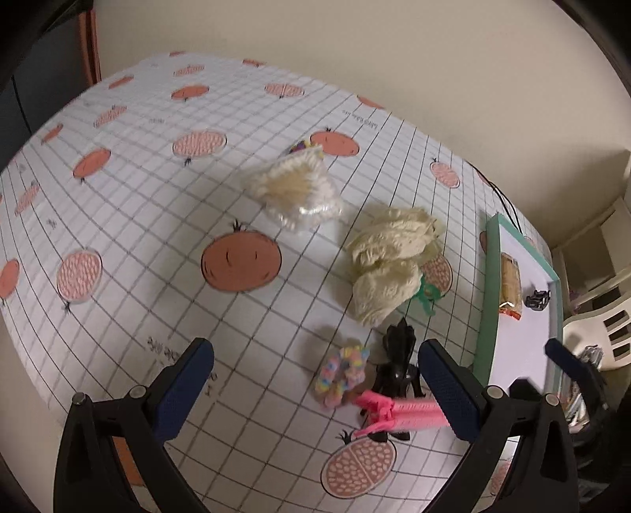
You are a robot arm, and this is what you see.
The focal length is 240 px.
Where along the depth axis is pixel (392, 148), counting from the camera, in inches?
Maybe 13.3 in.
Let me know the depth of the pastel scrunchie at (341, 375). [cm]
The pastel scrunchie at (341, 375) sits about 15.4 cm away.
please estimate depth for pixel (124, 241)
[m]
That's 0.184 m.
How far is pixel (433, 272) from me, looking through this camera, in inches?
The camera is 10.0 in from pixel (433, 272).
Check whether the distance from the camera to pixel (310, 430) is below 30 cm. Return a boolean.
True
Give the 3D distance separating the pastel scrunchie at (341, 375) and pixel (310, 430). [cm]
Roughly 6.0 cm in a straight line.
